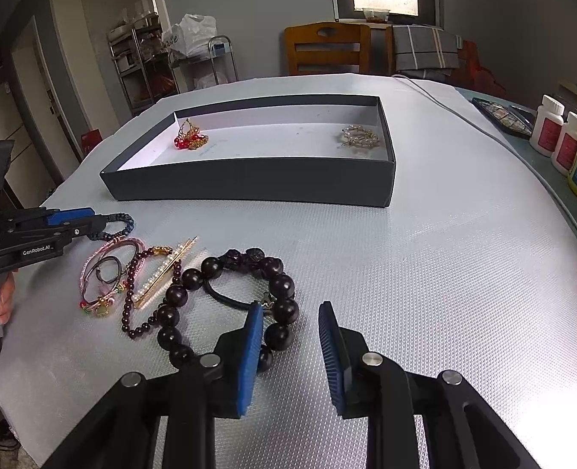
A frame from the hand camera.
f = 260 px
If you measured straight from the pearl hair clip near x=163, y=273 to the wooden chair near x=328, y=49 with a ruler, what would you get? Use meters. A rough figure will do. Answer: 1.28
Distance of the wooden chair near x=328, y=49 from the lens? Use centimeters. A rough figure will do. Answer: 102
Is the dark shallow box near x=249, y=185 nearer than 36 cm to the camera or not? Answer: Yes
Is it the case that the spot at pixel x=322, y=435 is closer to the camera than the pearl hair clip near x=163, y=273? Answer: Yes
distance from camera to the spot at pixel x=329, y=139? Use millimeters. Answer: 276
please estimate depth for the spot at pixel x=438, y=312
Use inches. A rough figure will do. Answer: 5
